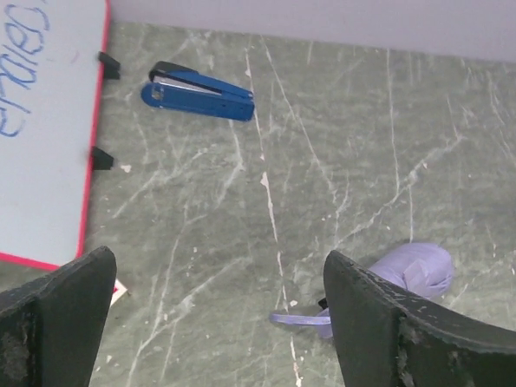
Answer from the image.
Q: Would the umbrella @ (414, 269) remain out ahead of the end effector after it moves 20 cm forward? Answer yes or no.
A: No.
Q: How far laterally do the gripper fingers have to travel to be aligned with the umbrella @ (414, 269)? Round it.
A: About 20 cm to the right, I think.
